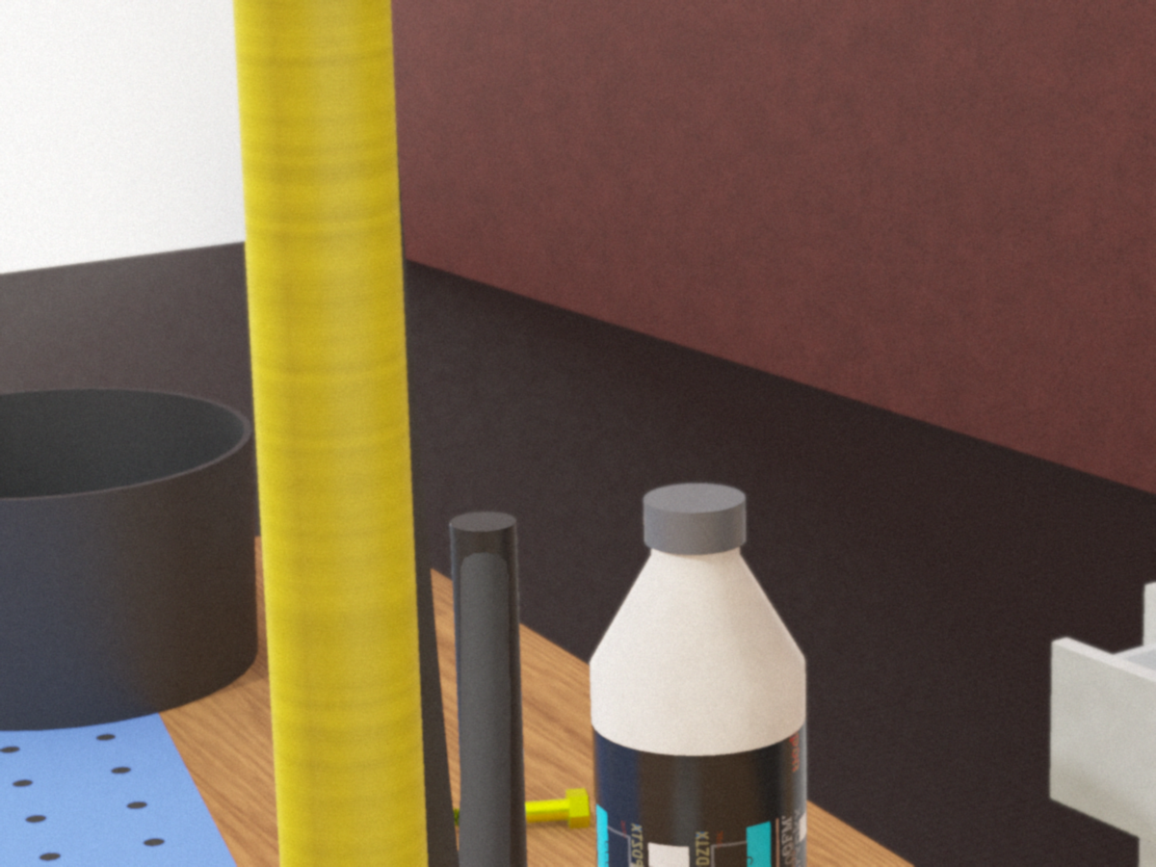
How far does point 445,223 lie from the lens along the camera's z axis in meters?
5.719

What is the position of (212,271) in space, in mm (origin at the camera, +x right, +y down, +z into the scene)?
(-658, -292, 5796)

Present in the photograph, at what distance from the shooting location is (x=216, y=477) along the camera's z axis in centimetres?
127.5

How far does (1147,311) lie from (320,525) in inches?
160.51

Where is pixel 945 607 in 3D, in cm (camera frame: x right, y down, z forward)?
(44.3, 21.0, 388.5)

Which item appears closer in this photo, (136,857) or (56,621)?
(136,857)

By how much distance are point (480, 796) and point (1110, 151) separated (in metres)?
3.689

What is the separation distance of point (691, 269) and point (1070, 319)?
0.881m

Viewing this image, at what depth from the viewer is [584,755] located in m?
1.218

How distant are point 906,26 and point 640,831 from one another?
3.716m

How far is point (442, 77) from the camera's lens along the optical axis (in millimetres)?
5641

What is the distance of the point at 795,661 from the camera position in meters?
0.955

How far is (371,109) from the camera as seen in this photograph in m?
0.260

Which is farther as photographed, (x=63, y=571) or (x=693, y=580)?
(x=63, y=571)

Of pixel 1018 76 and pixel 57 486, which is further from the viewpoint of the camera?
pixel 1018 76

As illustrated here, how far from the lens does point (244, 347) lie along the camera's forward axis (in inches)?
206.30

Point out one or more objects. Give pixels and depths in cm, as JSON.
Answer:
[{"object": "bottle", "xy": [698, 703], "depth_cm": 93.4}]

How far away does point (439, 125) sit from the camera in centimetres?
567.7
